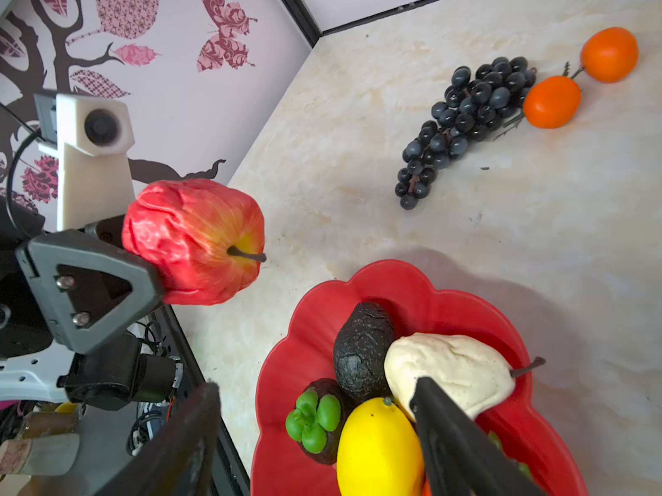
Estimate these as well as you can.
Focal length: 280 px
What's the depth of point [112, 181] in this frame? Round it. Around 0.18 m
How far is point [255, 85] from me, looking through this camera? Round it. Around 0.69 m
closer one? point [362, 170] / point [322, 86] Point [362, 170]
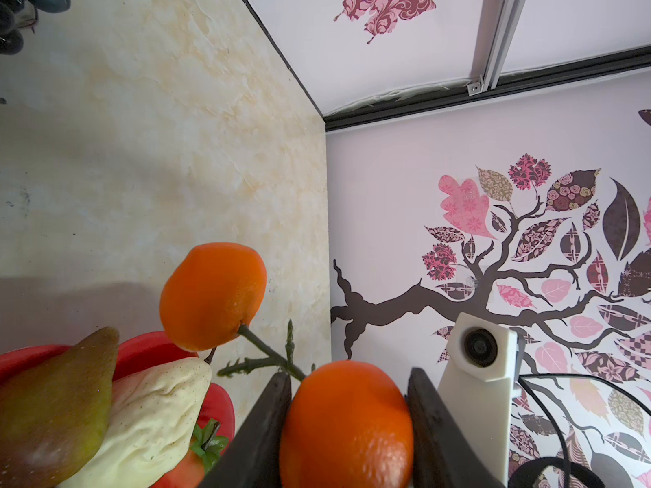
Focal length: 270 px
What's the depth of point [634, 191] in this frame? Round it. Around 0.52 m
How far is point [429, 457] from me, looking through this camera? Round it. Around 0.07 m
